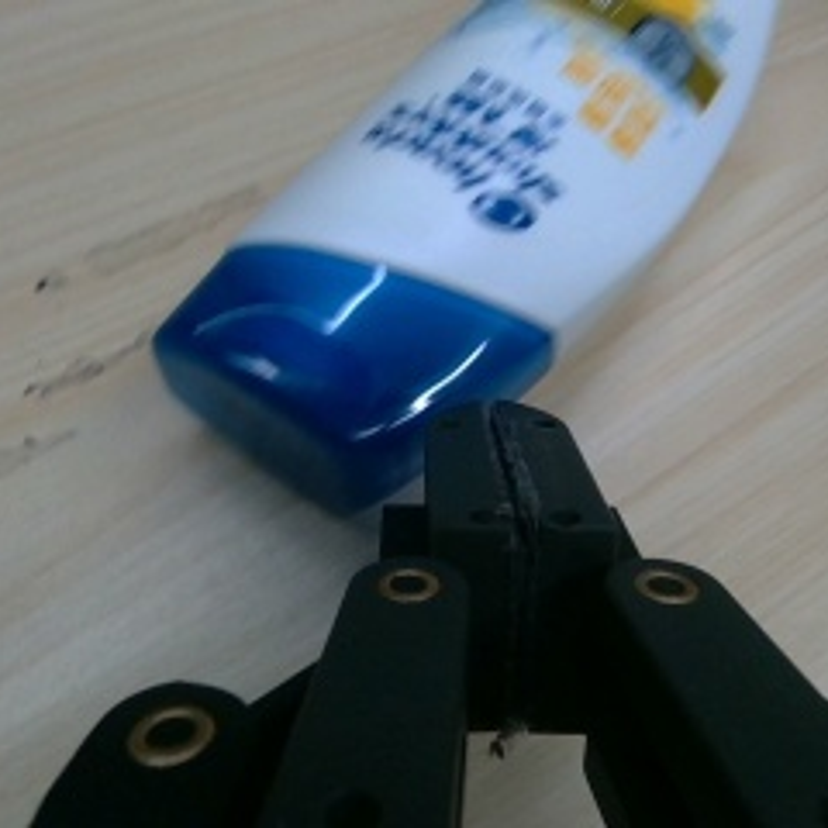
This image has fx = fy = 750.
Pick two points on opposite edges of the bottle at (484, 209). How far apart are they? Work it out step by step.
Real span ≈ 5.3 cm
Endpoints: (381, 101), (591, 320)
Span in the image = √((591 − 381)² + (320 − 101)²) = 303 px
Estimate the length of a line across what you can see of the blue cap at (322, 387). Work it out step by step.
Real span ≈ 4.0 cm
Endpoints: (263, 465), (408, 276)
Span in the image = √((408 − 263)² + (465 − 276)²) = 238 px
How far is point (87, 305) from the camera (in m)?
0.148
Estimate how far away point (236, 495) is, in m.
0.130
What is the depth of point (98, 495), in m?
0.129
